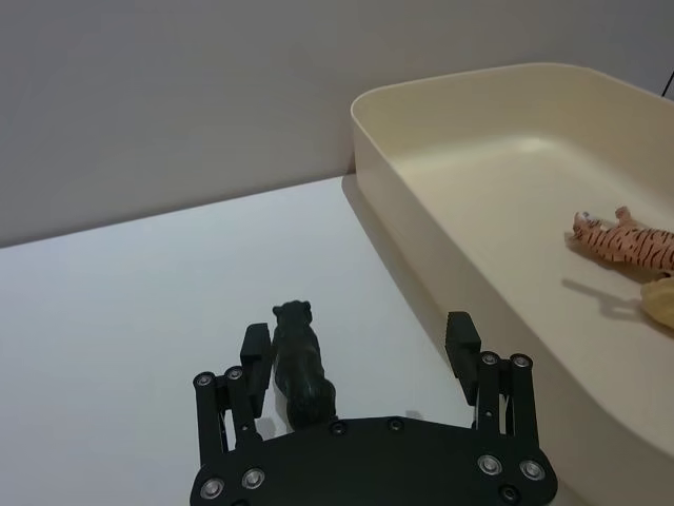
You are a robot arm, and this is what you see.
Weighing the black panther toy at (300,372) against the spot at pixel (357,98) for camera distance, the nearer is the black panther toy at (300,372).
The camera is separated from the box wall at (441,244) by 8.9 inches.
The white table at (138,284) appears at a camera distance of 11.8 inches.
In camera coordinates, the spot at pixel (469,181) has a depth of 15.2 inches.
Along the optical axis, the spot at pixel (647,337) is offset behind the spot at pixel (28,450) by 1.9 inches.
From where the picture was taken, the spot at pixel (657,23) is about 16.6 inches away.
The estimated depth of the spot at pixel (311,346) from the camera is 8.0 inches.
